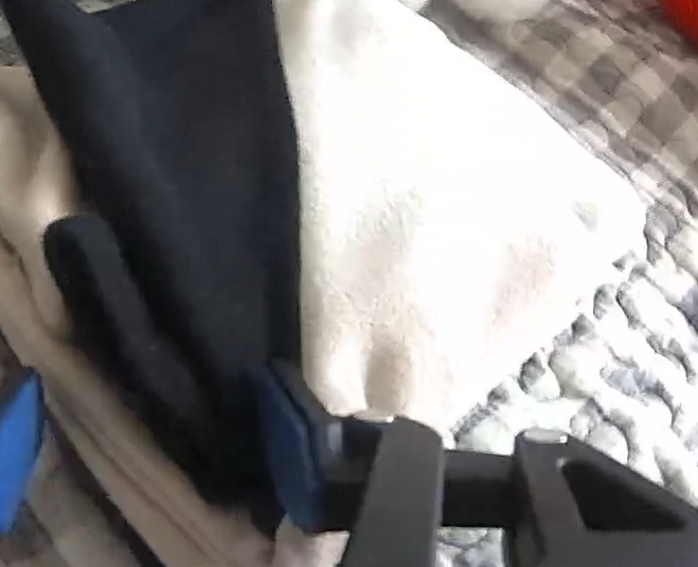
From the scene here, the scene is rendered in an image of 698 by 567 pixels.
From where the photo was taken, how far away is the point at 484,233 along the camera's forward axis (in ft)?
0.765

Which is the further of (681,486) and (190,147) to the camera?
(681,486)

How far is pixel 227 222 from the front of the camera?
0.191 meters

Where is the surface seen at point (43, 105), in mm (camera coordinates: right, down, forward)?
(-81, -48, 198)

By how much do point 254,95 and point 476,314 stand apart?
0.304ft

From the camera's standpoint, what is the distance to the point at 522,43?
41.4cm

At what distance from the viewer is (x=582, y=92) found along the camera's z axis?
401 millimetres

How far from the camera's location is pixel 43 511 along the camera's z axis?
0.184 metres

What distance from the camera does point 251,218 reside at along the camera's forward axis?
0.196 m

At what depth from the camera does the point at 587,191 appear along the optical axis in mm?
265

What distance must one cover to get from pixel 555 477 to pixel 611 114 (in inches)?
13.43

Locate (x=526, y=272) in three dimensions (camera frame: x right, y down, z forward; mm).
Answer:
(53, -2, 232)

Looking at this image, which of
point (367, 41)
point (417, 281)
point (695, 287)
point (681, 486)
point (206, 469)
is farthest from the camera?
point (695, 287)

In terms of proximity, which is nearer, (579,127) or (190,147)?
(190,147)

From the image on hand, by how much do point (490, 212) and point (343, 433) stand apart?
139 millimetres

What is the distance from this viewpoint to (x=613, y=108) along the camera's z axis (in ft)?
1.302

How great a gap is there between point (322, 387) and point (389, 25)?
171 mm
